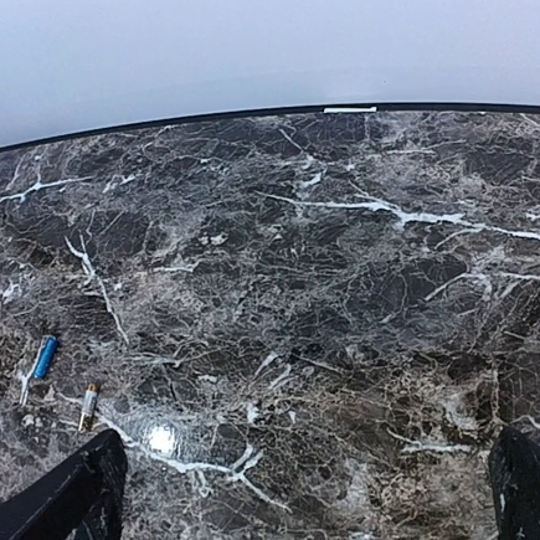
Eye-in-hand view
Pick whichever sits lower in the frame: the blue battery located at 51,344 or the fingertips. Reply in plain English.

The fingertips are lower in the frame.

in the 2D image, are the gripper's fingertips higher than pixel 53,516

Yes.

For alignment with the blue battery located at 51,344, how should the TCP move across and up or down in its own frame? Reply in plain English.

To center the blue battery located at 51,344 on the tool axis, the gripper moves 245 millimetres left and 151 millimetres down.

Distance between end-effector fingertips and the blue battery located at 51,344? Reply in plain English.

Distance from the claw tips to the blue battery located at 51,344 is estimated at 356 millimetres.

